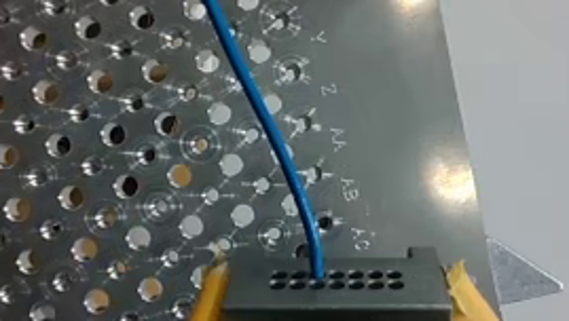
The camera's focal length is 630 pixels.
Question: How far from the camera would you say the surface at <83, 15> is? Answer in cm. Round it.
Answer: Approx. 25 centimetres

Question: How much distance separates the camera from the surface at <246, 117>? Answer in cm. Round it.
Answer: Approx. 25 centimetres

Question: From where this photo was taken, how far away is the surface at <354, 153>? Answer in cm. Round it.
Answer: Approx. 25 centimetres

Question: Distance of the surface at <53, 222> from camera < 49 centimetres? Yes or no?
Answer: Yes

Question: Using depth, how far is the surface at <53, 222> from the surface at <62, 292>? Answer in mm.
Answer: Approx. 26 millimetres

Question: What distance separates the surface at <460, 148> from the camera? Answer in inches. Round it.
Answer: Approx. 10 inches

